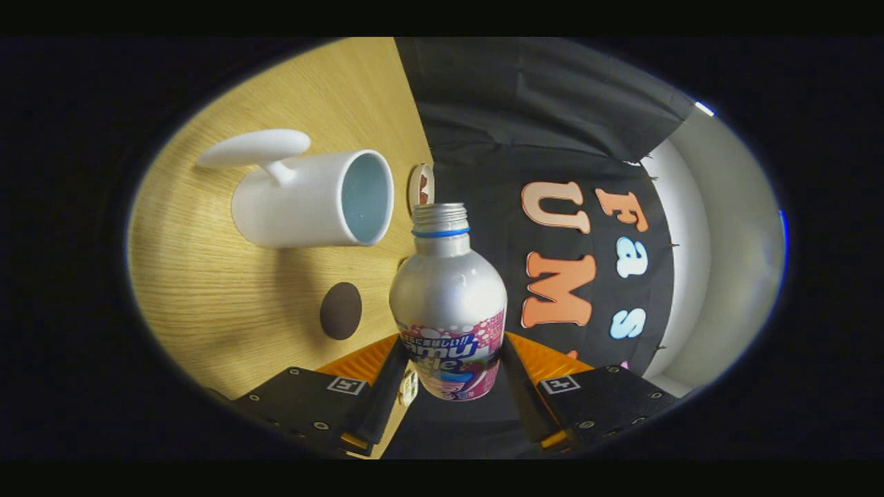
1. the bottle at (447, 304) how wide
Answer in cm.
6.1 centimeters
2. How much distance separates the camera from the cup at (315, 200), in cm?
10.0 centimeters
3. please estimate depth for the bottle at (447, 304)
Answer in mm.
101 millimeters
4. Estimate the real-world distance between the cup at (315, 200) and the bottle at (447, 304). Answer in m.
0.091 meters
